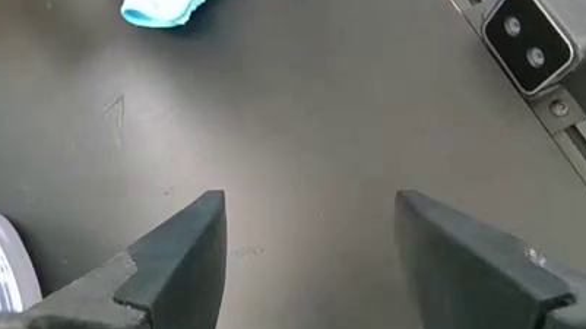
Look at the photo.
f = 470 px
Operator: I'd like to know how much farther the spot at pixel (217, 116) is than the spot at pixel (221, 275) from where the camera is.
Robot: Roughly 149 mm farther from the camera.
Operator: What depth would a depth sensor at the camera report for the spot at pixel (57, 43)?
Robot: Depth: 268 mm.
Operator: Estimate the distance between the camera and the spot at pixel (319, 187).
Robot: Maybe 233 mm.
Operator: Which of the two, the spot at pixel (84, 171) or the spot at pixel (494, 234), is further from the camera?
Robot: The spot at pixel (84, 171) is farther.
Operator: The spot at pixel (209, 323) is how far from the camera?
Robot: Looks like 89 mm.
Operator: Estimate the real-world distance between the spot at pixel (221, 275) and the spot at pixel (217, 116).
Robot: That's roughly 159 mm.
